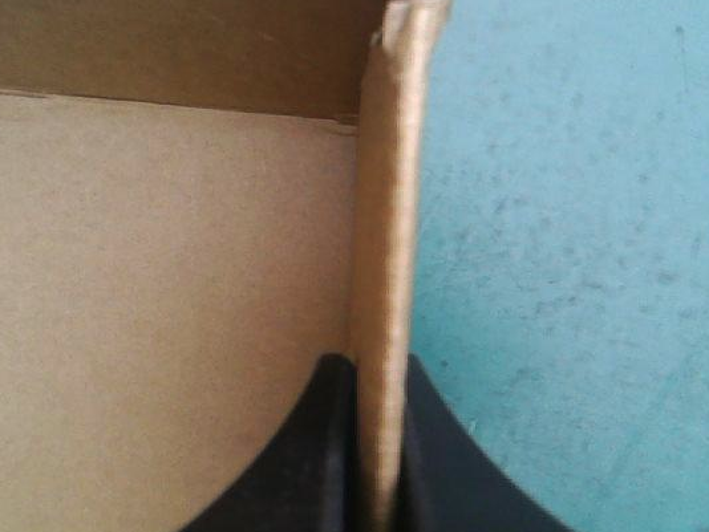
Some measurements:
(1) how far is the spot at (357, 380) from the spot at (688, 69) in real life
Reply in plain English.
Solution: About 5 in.
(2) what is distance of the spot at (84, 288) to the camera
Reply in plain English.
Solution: Depth: 6 in.
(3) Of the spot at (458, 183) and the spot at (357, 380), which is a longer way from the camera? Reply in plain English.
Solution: The spot at (458, 183) sits farther back.
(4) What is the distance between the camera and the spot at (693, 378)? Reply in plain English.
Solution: About 7 in.
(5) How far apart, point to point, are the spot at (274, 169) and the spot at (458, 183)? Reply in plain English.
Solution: Just about 2 in.
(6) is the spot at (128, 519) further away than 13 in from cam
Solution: No
